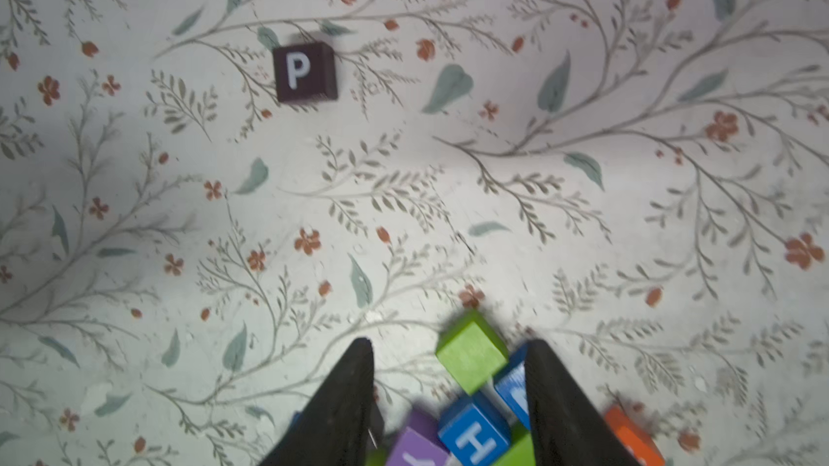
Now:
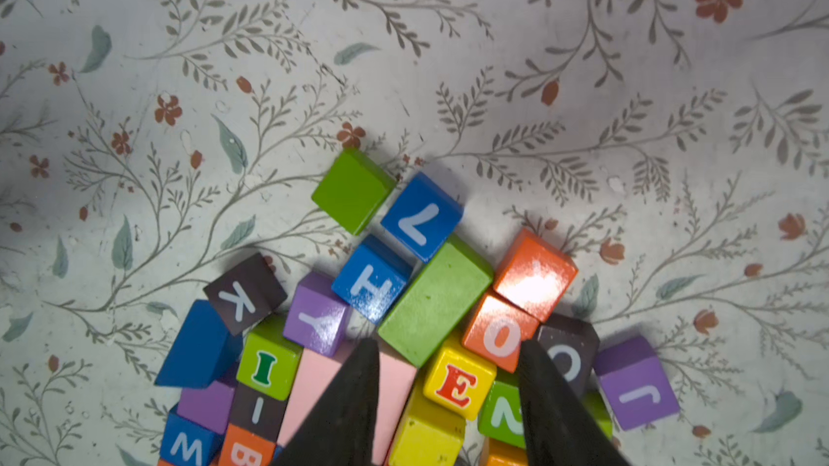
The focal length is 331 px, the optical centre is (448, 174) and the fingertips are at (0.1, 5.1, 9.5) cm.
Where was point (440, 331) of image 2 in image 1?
out of view
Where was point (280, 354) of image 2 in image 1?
out of view
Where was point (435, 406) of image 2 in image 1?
out of view
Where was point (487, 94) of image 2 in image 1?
[599, 286]
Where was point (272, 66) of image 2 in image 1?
[412, 224]
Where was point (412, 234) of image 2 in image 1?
[521, 403]
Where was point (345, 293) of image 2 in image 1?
[450, 443]
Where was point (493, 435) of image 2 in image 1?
out of view
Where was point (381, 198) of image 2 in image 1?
[498, 364]
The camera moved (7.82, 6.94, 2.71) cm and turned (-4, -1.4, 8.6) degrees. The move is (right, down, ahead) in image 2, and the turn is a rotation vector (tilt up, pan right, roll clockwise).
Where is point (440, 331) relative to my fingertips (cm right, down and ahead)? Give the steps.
Match in image 1: out of view, so can't triangulate
Depth ≈ 16.5 cm
Right of the camera ≈ -0.4 cm
Down from the camera ≈ 7.3 cm
From the fingertips = (right, down, depth) − fingertips = (-0.4, 7.3, 16.5) − (0.1, 5.1, 9.5) = (-0.5, 2.2, 7.0) cm
If I closed now, would that point be between the fingertips? no
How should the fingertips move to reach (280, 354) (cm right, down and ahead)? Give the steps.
Match in image 1: out of view, so can't triangulate
Depth ≈ 17.2 cm
Right of the camera ≈ -8.7 cm
Down from the camera ≈ 8.7 cm
From the fingertips = (right, down, depth) − fingertips = (-8.7, 8.7, 17.2) − (0.1, 5.1, 9.5) = (-8.8, 3.6, 7.7) cm
If I closed now, would that point be between the fingertips? no
